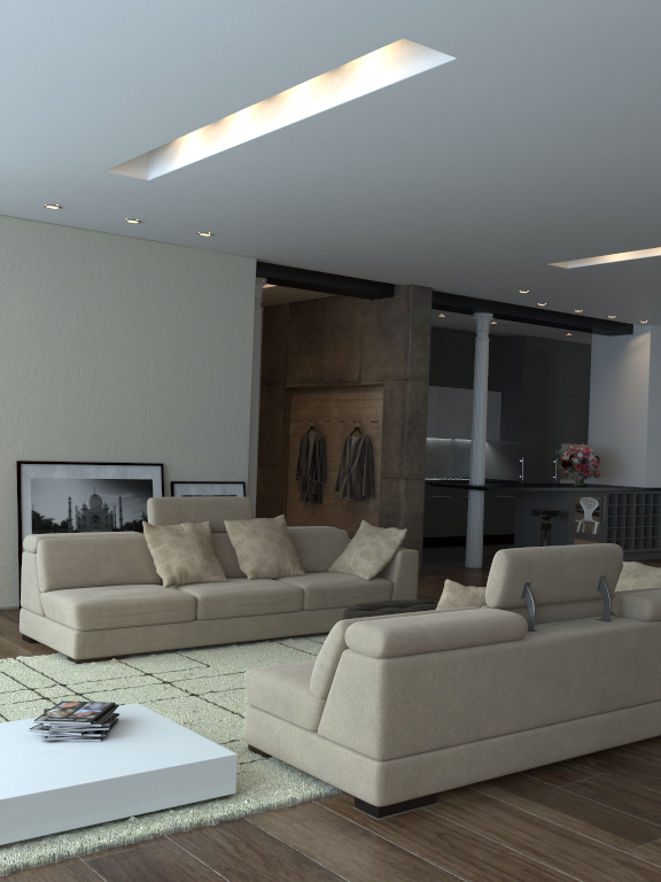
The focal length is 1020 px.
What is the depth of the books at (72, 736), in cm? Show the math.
Opposite edges: (43, 736), (106, 735)
Physical size ~ 25.2 cm
Size in the image = sqrt((106 - 43)**2 + (736 - 735)**2) = 63 px
Distance = focal length * physical size / size in the image = 1020 * 25.2 / 63 = 408.0 cm
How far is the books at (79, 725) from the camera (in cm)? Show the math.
Opposite edges: (40, 727), (118, 715)
Physical size ~ 31.6 cm
Size in the image = sqrt((118 - 40)**2 + (727 - 715)**2) = 79 px
Distance = focal length * physical size / size in the image = 1020 * 31.6 / 79 = 408.0 cm
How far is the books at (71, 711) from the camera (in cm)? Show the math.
Opposite edges: (35, 721), (117, 704)
Physical size ~ 33.7 cm
Size in the image = sqrt((117 - 35)**2 + (721 - 704)**2) = 84 px
Distance = focal length * physical size / size in the image = 1020 * 33.7 / 84 = 409.2 cm
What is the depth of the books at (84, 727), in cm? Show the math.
Opposite edges: (47, 732), (117, 719)
Physical size ~ 28.5 cm
Size in the image = sqrt((117 - 47)**2 + (732 - 719)**2) = 71 px
Distance = focal length * physical size / size in the image = 1020 * 28.5 / 71 = 409.4 cm
